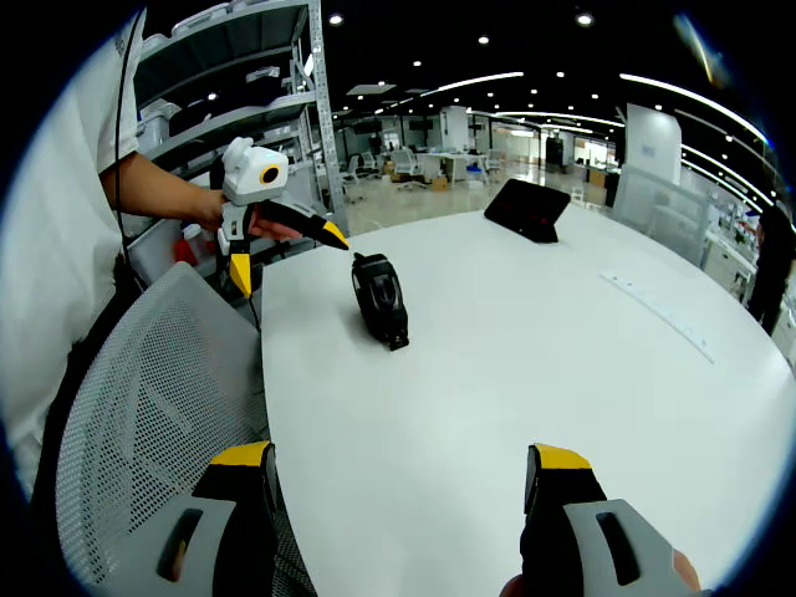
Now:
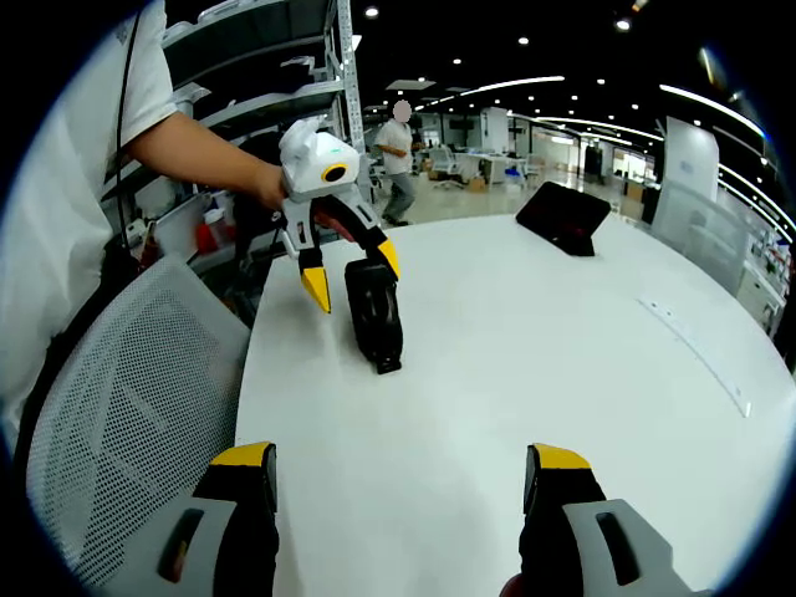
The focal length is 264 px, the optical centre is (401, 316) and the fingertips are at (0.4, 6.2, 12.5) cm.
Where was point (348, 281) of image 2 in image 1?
[357, 276]
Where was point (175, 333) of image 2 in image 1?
[193, 339]
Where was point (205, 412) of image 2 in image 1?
[228, 413]
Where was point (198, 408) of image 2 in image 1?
[220, 410]
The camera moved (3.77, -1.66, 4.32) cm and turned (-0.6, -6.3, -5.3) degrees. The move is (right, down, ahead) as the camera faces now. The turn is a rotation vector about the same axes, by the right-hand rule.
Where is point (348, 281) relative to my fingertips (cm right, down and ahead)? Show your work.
Same point in image 1: (357, 276)
Lens distortion: small
With the camera's turn undone = (357, 276) rotated by (0.6, 6.3, 5.3) degrees = (390, 271)
Parallax in x = 390 - 348 = 42 px
Pixels from centre = 390 - 401 = -11 px
Depth = (focal length × move right - pixels from centre × move ahead) / parallax = (264 × 3.77 - (-11) × 4.32) / 42 = (995.28 - (-47.52)) / 42 = 1042.8 / 42 = 24.8 cm
Right of the camera = (x - centre x) × depth / focal length = (348 - 401) × 24.8 / 264 = -5.0 cm
Down from the camera = (y - centre y) × depth / focal length = (281 - 316) × 24.8 / 264 = -3.3 cm
From the fingertips = (right, down, depth) - fingertips = (-5.0, -3.3, 24.8) - (0.4, 6.2, 12.5) = (-5.4, -9.5, 12.3) cm
If I closed now, would that point be between the fingertips? no
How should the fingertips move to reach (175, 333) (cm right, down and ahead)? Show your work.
Same point in image 1: (193, 339)
Lens distortion: too large to triangulate
Depth by eye ≈ 21.0 cm
Right of the camera ≈ -24.6 cm
Down from the camera ≈ 1.9 cm
From the fingertips = (right, down, depth) - fingertips = (-24.6, 1.9, 21.0) - (0.4, 6.2, 12.5) = (-25.0, -4.3, 8.5) cm
If I closed now, would that point be between the fingertips? no
